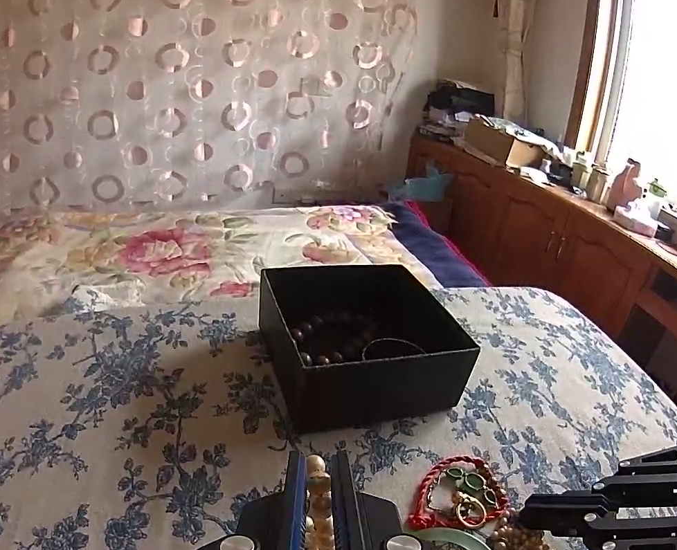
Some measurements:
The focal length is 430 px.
Along the camera's viewing axis, point (x=36, y=420) is 0.230 meters out.
Looking through the camera, point (x=534, y=209) is about 1.587 meters away.
From where the picture was taken, point (x=68, y=446) is about 0.218 meters away.
The Euclidean distance from point (x=3, y=215) to point (x=36, y=420) measures 2.073 meters.
